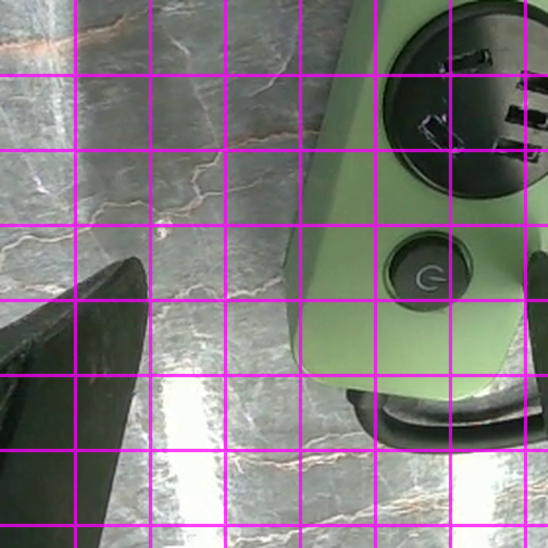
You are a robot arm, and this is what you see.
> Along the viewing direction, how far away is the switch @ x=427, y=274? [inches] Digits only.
5.8
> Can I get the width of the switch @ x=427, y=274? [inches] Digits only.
0.6
